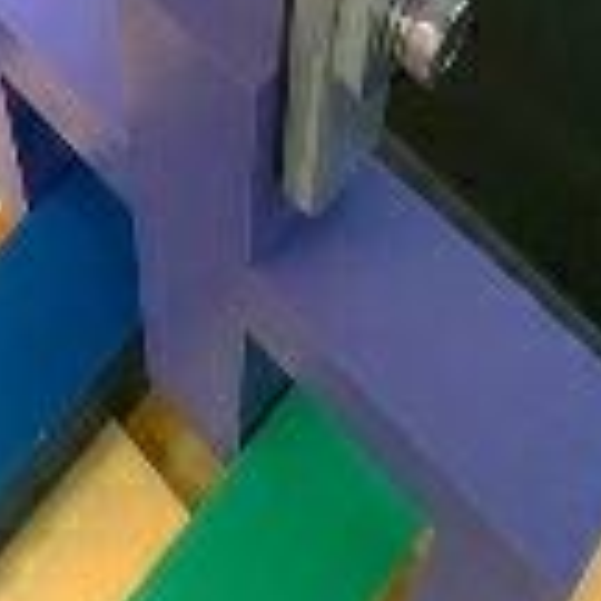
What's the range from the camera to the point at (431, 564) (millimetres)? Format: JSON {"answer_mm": 166}
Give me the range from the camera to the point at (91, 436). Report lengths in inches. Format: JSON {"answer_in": 8.7}
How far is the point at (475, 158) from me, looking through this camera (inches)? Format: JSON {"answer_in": 12.3}
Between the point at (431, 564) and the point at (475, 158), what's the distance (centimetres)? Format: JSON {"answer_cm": 16.8}
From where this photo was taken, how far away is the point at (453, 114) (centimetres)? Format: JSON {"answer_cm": 31.2}
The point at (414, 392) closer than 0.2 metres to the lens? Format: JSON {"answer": true}
